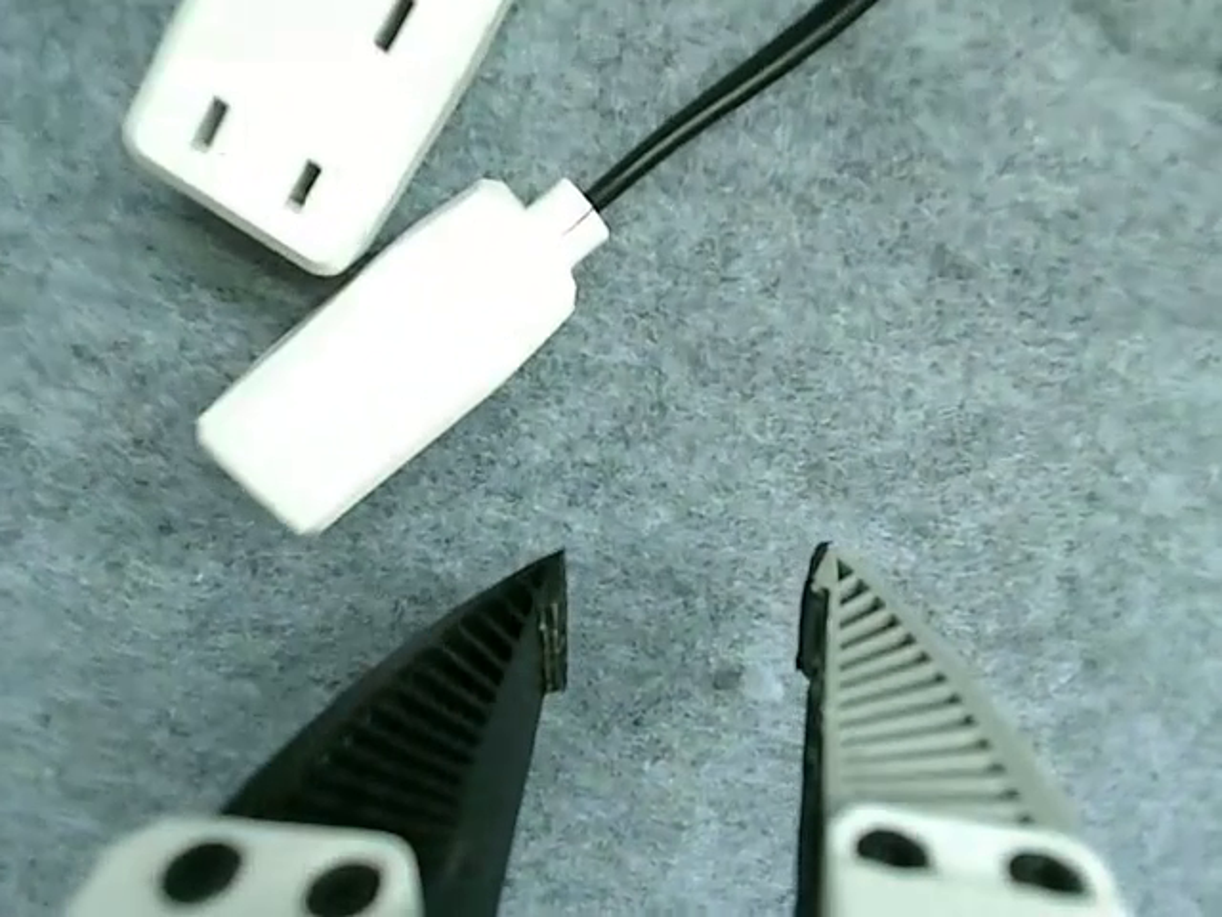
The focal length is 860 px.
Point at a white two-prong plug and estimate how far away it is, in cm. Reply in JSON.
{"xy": [451, 306], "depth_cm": 10.3}
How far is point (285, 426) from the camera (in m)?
0.105
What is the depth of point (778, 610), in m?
0.158
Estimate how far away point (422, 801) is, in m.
0.086
